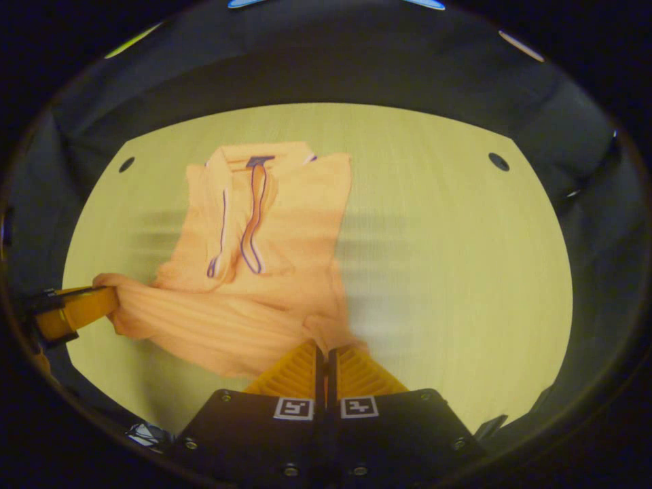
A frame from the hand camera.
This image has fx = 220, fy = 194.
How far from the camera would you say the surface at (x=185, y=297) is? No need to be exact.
21 cm
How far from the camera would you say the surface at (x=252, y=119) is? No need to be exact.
39 cm
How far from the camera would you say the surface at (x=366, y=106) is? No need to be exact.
40 cm
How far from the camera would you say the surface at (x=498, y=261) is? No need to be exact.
24 cm
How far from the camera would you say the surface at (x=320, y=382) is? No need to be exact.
9 cm
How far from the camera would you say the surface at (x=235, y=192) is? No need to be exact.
27 cm
